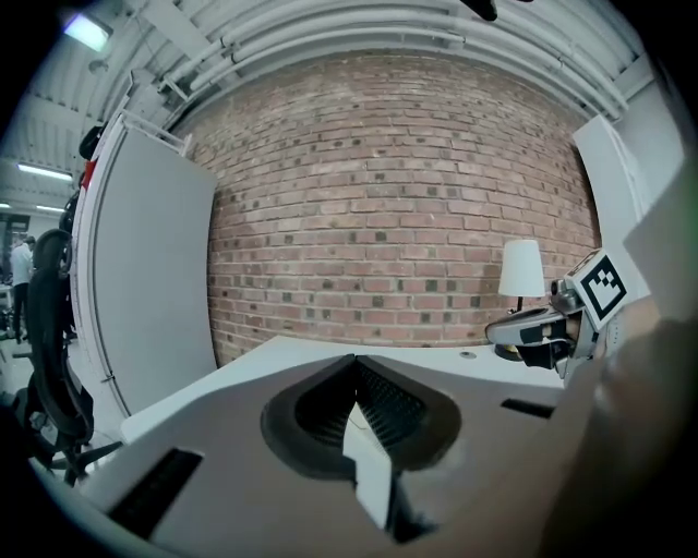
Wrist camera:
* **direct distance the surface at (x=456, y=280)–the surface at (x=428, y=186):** 36 centimeters
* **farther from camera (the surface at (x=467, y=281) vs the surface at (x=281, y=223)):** the surface at (x=281, y=223)
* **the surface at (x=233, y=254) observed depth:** 67 centimeters
